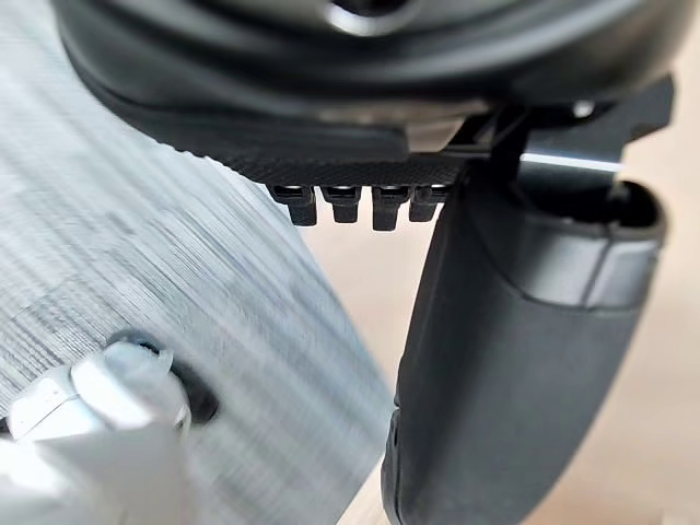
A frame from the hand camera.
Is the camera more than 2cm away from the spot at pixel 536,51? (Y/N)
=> Y.
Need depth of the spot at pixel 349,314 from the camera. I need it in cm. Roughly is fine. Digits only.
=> 62
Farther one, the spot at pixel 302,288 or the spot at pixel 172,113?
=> spot at pixel 302,288
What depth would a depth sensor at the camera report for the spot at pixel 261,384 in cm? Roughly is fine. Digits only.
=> 59
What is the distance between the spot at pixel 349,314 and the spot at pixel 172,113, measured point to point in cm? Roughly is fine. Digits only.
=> 58
